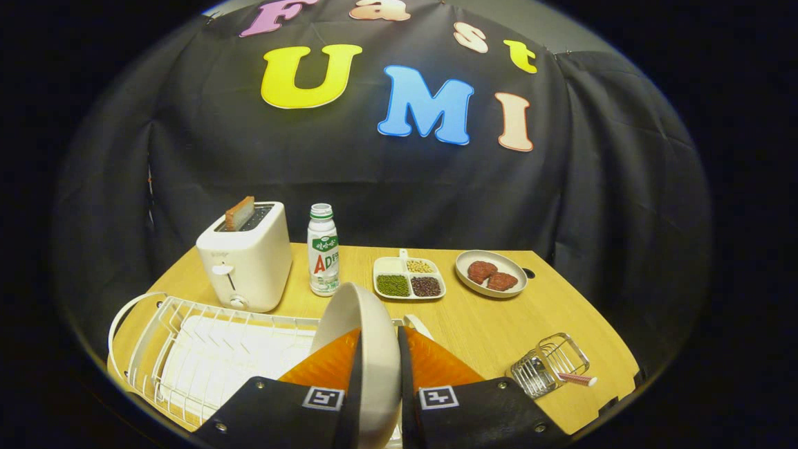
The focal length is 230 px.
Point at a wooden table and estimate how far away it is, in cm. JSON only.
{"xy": [490, 322], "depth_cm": 39.0}
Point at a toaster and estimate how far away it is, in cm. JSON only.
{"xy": [246, 257], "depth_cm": 28.0}
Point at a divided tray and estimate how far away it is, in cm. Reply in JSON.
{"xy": [409, 277], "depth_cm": 50.6}
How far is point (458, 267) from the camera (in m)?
0.56
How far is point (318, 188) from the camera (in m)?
0.67
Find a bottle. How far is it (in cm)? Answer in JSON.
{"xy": [323, 250], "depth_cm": 36.1}
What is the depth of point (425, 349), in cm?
10.8
